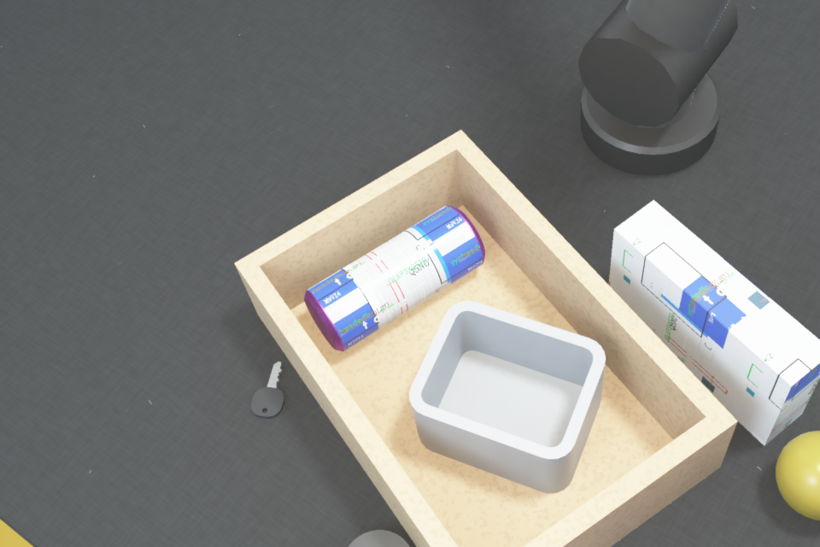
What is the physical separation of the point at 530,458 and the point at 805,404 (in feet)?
0.64

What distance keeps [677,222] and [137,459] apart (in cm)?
42.0

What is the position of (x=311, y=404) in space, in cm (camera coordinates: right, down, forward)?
(-7.3, 9.7, 76.2)

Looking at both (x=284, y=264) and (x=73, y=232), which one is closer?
(x=284, y=264)

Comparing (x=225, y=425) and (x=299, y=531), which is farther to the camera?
(x=225, y=425)

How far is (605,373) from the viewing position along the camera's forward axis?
74.7cm

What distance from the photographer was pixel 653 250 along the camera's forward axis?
69.1 centimetres

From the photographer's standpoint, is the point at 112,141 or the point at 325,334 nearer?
the point at 325,334

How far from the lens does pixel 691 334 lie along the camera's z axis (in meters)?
0.70

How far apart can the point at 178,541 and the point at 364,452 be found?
0.520 ft

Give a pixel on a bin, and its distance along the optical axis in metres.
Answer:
[508,395], 0.742 metres

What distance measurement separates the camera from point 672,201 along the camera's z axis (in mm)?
824

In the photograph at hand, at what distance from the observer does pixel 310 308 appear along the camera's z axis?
0.77 metres

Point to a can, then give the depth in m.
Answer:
(395, 278), 0.752 m

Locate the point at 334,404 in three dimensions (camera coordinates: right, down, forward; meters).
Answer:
(-0.050, 0.086, 0.677)

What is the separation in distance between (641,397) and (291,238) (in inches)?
10.80

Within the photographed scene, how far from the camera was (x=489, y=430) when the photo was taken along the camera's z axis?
0.67 metres

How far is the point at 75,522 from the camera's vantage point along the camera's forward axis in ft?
2.40

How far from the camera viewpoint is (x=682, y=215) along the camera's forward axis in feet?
2.68
